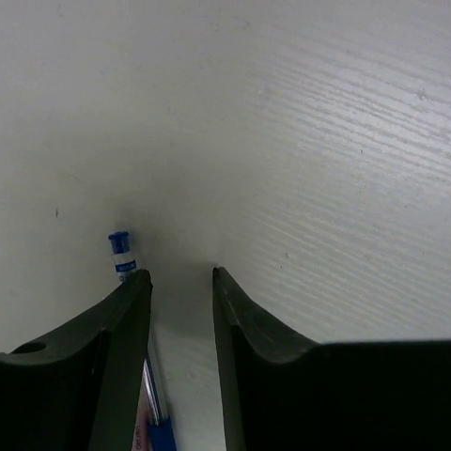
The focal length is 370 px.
range to the blue pen from gripper tips (inches)	3
